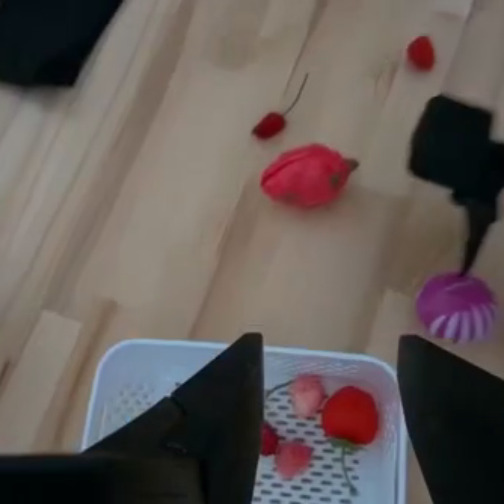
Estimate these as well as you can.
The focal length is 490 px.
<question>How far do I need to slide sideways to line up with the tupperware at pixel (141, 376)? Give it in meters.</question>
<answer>0.118 meters to the left.</answer>
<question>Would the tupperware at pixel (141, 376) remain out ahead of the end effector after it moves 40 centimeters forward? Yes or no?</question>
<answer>No.</answer>
